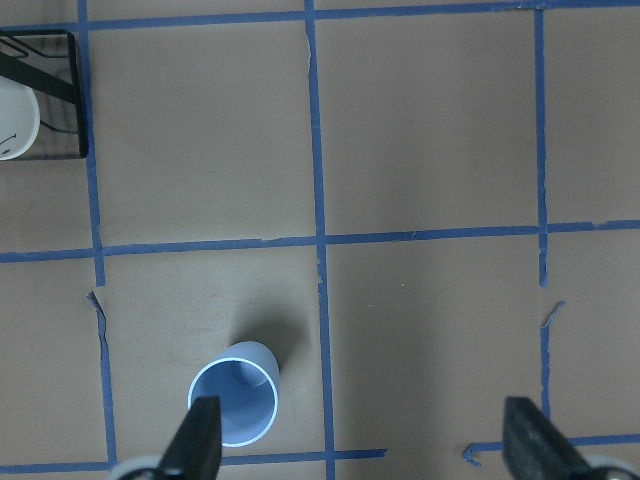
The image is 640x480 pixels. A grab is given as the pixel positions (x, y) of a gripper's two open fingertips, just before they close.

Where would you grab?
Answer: [[198, 367], [283, 405]]

